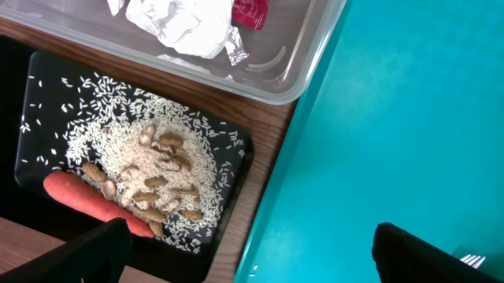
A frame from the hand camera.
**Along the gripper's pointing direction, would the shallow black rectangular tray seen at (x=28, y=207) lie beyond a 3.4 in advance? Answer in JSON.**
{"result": true}

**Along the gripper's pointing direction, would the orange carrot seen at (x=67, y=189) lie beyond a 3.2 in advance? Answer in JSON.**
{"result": true}

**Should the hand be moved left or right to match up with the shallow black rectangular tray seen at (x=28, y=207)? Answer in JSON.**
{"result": "left"}

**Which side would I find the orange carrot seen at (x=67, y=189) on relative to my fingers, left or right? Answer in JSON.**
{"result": "left"}

